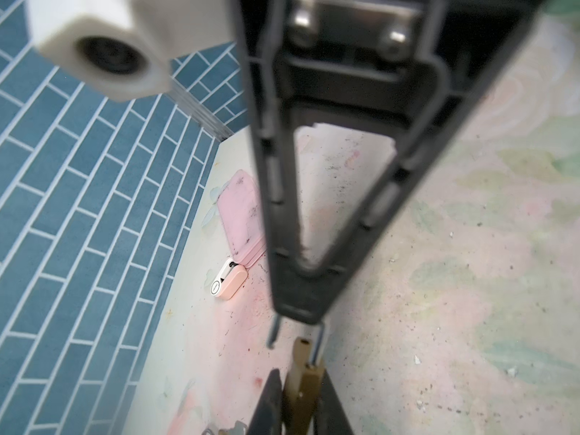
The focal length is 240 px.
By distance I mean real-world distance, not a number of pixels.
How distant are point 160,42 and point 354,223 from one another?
9.1 cm

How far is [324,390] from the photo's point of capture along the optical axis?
7.4 centimetres

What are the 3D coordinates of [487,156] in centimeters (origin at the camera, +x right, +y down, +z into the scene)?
(19.6, -5.6, 24.1)

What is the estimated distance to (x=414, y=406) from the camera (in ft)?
0.615

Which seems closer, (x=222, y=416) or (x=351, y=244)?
(x=351, y=244)

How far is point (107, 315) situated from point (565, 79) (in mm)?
742

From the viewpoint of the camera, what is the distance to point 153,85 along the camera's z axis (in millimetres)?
102

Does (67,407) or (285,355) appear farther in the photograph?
(67,407)

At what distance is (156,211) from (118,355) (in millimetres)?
300

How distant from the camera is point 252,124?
66 millimetres

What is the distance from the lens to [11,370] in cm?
38.4

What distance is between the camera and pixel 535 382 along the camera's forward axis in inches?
6.03

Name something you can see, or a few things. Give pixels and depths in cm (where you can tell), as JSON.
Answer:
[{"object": "silver shackle", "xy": [320, 337]}, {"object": "small brass padlock", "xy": [302, 380], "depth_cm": 7.2}]

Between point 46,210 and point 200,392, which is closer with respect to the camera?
point 200,392

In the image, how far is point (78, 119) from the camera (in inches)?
20.59

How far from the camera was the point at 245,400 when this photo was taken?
297 millimetres

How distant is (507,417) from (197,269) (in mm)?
502

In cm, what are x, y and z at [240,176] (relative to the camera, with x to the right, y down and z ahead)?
(-9.8, -7.3, 49.6)
